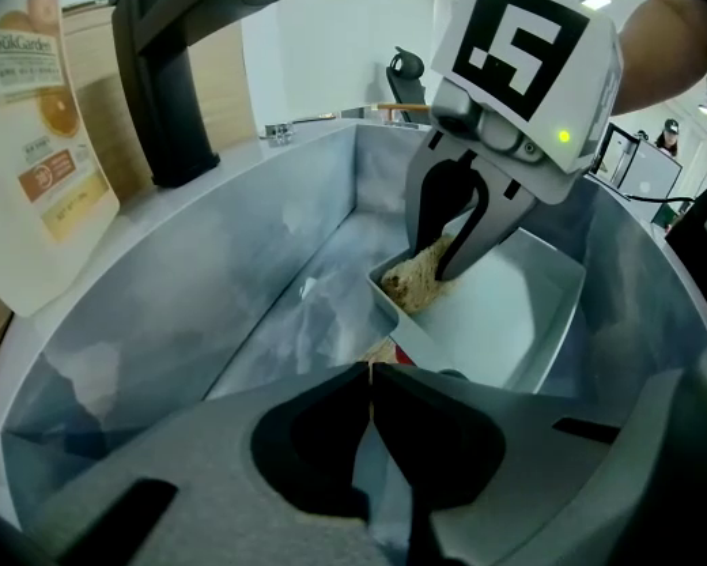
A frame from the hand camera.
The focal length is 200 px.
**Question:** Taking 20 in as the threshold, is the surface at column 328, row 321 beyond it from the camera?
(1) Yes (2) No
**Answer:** 2

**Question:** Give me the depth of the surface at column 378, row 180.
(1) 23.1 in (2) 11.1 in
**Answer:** 2

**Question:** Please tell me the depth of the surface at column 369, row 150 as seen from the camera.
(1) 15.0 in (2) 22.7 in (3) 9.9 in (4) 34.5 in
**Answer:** 3

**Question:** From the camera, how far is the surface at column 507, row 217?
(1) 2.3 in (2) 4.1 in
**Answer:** 2

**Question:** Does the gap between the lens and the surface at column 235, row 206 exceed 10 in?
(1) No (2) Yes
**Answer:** 1

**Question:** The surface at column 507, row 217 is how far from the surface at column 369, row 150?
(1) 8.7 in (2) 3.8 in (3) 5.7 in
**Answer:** 1

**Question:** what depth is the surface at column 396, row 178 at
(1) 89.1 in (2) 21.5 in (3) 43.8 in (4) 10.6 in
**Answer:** 4

